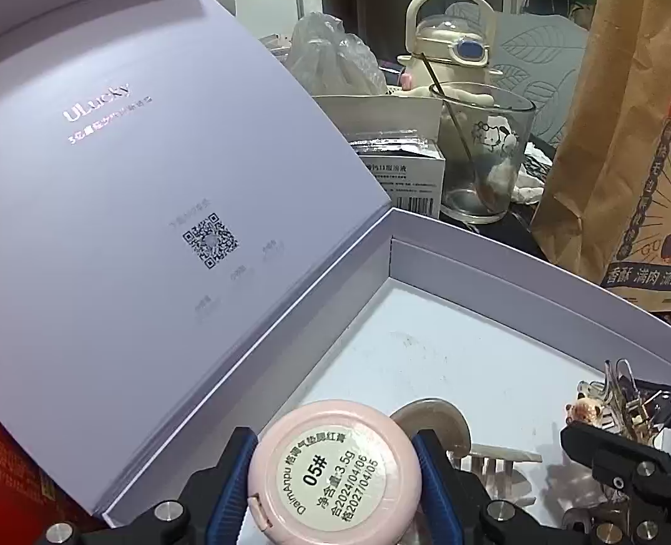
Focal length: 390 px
> the camera and the spot at pixel (215, 495) more than 4cm apart? Yes or no?
yes
> The spot at pixel (32, 209) and the spot at pixel (502, 54): how much farther off is the second one?
48.1cm
> Now find how far the spot at pixel (32, 209) is from the spot at pixel (611, 386).
24.6cm
> the camera and the spot at pixel (419, 145) less than 60cm apart? Yes or no?
yes
> Measure the straight-line distance from the spot at pixel (613, 101) to the spot at pixel (502, 54).
55.0cm
